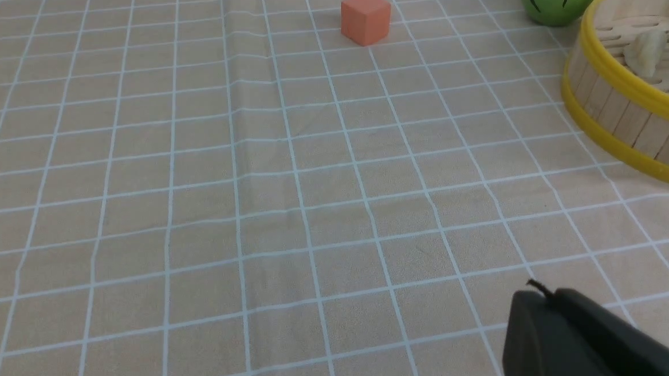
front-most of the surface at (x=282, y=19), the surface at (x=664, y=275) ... The surface at (x=664, y=275)
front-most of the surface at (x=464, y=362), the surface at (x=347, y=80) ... The surface at (x=464, y=362)
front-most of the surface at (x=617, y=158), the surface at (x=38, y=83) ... The surface at (x=617, y=158)
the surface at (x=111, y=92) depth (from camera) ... 0.483m
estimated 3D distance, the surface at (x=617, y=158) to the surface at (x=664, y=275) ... 0.111m
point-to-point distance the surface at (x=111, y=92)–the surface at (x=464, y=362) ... 0.384m
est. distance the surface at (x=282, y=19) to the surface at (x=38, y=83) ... 0.247m
